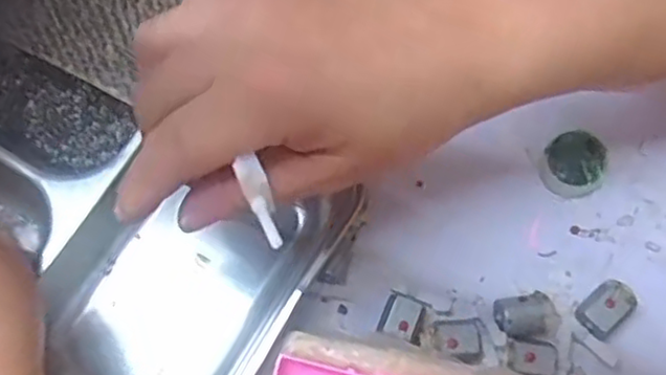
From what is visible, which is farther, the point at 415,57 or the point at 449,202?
the point at 449,202

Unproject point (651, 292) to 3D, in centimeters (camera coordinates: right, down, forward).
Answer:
(16.2, 5.3, 35.8)

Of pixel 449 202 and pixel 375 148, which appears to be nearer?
pixel 375 148

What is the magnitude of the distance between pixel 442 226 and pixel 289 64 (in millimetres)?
178

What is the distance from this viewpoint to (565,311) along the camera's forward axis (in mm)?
355

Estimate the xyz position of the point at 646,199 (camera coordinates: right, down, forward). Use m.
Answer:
(0.165, 0.006, 0.373)

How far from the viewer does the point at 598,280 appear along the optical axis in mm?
360

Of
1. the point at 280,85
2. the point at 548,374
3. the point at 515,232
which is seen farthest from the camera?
the point at 515,232

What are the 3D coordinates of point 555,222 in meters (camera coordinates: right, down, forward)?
(0.116, 0.018, 0.370)

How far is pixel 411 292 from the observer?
356mm

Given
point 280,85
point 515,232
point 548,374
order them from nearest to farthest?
point 280,85
point 548,374
point 515,232

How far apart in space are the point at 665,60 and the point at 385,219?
0.152 metres

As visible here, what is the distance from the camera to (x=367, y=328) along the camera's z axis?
1.156 feet

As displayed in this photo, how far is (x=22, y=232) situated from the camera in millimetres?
362

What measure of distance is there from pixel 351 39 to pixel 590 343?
0.700 ft

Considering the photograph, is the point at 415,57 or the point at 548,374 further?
the point at 548,374

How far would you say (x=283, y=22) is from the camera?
0.724ft

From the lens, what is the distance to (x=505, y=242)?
0.366 metres

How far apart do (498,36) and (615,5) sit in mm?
49

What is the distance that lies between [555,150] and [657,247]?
7.3 cm

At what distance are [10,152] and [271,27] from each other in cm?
18.9

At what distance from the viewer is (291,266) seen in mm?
356

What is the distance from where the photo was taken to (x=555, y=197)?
0.373 metres
